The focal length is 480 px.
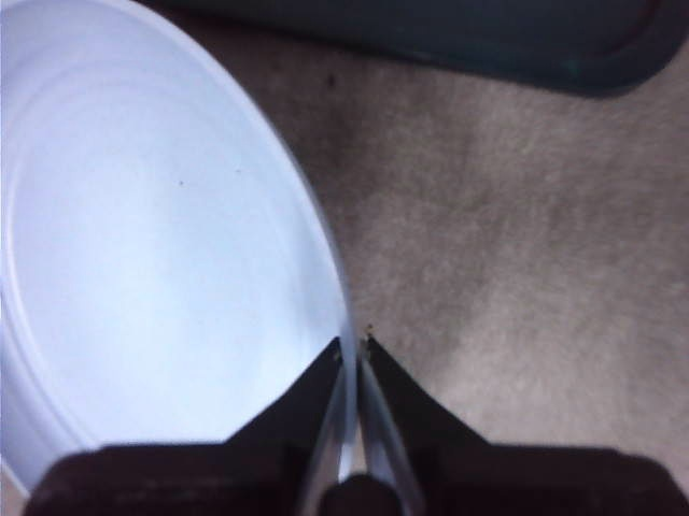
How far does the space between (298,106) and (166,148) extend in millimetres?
62

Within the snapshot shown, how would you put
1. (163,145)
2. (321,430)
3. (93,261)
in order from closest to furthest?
(321,430), (163,145), (93,261)

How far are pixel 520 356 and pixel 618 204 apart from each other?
65 millimetres

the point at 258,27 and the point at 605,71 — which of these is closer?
the point at 605,71

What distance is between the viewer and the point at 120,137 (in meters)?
0.159

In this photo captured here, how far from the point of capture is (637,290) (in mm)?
172

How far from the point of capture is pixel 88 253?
181 millimetres

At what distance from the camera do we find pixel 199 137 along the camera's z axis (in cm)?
14.5

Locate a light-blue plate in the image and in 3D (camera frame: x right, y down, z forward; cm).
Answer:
[163,247], at (-6.6, -0.3, 16.9)

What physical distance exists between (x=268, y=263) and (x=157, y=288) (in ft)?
0.164

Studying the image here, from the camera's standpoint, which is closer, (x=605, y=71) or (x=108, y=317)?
(x=605, y=71)

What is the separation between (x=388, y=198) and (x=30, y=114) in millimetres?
128

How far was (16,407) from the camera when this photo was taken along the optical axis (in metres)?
0.195

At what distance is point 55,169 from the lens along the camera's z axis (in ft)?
0.566

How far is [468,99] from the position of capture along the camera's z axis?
0.180m

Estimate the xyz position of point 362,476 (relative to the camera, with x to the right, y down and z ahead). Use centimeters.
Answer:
(0.1, 3.1, 6.8)

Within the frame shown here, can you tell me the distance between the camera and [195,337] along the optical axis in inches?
6.84

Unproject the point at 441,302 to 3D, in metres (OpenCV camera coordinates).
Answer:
(0.035, 0.018, 0.189)
